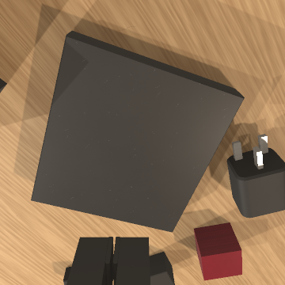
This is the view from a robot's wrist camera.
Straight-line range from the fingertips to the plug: 14.1 centimetres.
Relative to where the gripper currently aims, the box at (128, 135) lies 0.3 centimetres right and 1.7 centimetres up.
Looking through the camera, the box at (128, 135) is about 21.3 centimetres away.
